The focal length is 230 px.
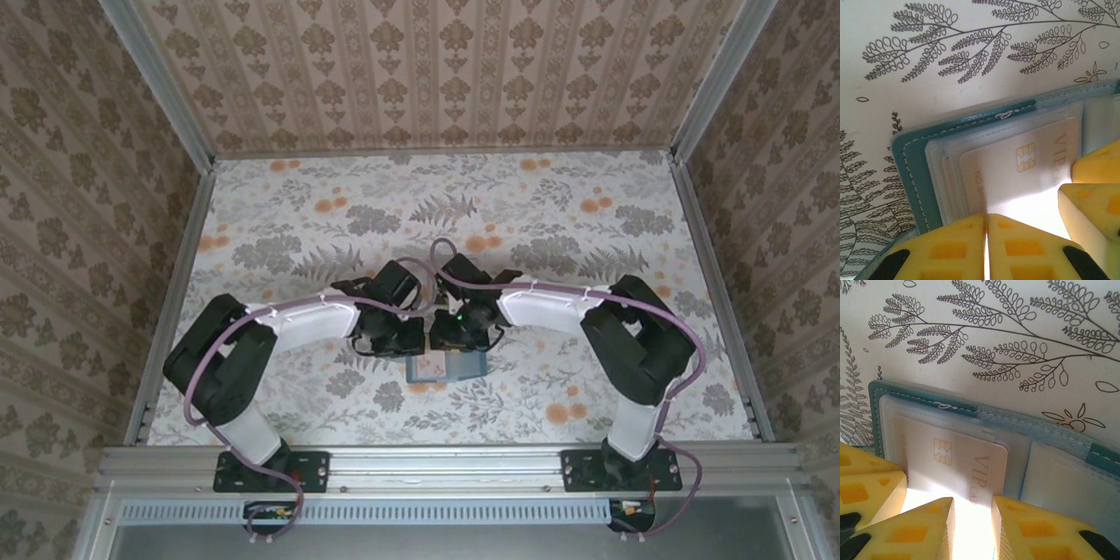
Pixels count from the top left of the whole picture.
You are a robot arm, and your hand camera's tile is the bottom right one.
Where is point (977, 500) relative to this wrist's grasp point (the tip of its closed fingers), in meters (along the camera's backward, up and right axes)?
(-0.002, 0.002, 0.001)

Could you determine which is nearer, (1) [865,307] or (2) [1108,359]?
(2) [1108,359]

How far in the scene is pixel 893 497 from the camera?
0.304 feet

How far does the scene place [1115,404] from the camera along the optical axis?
0.071 metres

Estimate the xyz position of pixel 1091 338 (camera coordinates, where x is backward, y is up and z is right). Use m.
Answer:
(-0.067, 0.024, 0.032)

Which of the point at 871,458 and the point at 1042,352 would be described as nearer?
the point at 1042,352

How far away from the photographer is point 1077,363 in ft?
0.233

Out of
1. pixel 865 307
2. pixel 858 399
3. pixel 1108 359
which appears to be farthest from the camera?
pixel 858 399

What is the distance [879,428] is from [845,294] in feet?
0.205

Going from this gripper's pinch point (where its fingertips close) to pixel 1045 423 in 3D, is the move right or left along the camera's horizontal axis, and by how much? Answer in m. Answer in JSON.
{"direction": "right", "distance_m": 0.025}

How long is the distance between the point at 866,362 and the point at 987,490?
83 mm

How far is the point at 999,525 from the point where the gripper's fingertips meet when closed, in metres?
0.017

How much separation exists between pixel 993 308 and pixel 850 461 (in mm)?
86

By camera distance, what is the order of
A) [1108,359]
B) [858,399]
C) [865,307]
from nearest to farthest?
1. [1108,359]
2. [865,307]
3. [858,399]

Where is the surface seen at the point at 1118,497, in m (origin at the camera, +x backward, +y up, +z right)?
(-0.071, -0.024, 0.043)

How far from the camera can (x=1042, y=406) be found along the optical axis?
0.080 m

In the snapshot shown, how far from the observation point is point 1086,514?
0.076 m

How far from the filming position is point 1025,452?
0.079 meters

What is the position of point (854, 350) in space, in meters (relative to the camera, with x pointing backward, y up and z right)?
(-0.109, 0.034, -0.062)

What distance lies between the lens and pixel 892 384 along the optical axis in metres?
0.105

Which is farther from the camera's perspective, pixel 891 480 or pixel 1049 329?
pixel 891 480

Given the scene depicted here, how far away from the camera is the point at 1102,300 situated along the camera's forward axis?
0.205 ft

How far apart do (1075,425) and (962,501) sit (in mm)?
57

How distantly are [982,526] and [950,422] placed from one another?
0.160ft

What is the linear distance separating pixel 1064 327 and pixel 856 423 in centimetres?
11.9

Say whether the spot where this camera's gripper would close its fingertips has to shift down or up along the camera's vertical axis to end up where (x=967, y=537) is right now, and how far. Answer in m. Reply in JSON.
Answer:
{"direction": "down", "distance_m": 0.020}

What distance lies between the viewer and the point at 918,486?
0.357 feet
